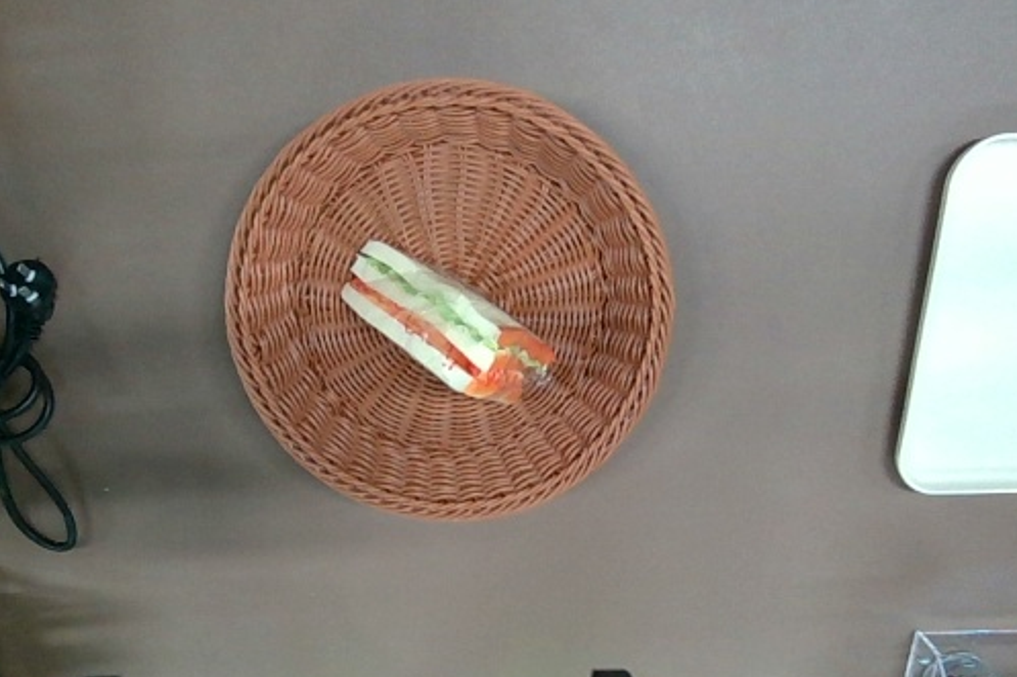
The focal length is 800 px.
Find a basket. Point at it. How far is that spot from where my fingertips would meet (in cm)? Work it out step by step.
Where the fingertips would meet: at (402, 673), depth: about 16.3 cm
Basket: at (418, 164), depth: about 53.0 cm
Forward = object depth - fingertip depth = 53.0 - 16.3 = 36.7 cm
Right of the fingertips: about -1.7 cm
Down from the fingertips: about -22.3 cm
Total distance = sqrt(forward^2 + right^2 + down^2) = sqrt(36.7^2 + (-1.7)^2 + (-22.3)^2) = 43.0 cm
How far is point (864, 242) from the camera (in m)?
0.559
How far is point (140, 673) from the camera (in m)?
0.690
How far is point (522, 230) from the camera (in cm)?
54.1
